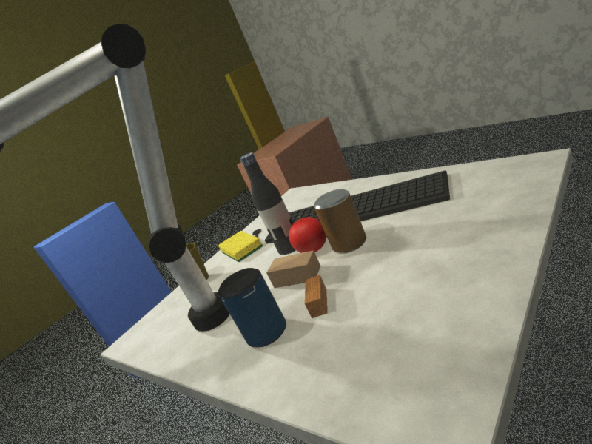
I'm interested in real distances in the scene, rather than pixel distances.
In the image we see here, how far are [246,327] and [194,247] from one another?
353 mm

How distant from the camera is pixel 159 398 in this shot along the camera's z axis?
211.7 centimetres

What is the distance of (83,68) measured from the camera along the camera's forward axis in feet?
1.964

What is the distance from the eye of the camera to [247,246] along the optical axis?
3.251 feet

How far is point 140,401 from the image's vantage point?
7.085 feet

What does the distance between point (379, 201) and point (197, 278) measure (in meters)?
0.431

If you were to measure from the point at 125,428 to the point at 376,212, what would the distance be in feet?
5.971

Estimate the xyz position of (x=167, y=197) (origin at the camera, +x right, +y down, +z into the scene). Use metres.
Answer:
(-0.218, -0.041, 0.704)

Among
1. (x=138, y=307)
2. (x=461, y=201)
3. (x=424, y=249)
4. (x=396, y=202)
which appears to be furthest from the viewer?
(x=138, y=307)

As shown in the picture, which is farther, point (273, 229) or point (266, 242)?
point (266, 242)

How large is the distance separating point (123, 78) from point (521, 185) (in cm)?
71.7

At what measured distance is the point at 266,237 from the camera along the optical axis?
1056mm

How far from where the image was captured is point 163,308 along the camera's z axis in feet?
3.060

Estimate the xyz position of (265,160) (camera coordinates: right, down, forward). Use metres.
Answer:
(-0.191, -0.384, 2.577)

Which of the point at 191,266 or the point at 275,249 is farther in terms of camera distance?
the point at 275,249

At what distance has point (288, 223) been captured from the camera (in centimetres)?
90.2

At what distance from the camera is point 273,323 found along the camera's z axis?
25.70 inches
